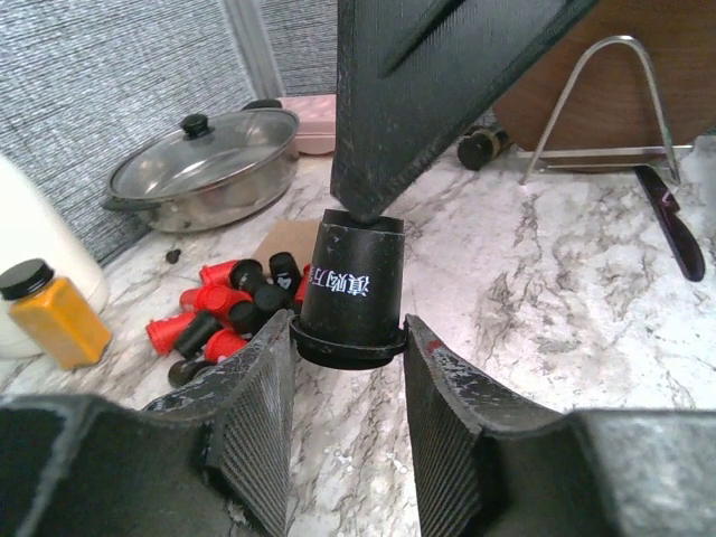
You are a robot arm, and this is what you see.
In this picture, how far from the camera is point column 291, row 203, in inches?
23.6 in
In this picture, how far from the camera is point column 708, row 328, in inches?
12.4 in
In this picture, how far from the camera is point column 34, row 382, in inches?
16.7 in
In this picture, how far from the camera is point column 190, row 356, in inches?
15.2 in
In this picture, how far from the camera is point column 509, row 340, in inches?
13.5 in
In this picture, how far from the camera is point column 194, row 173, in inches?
25.7 in
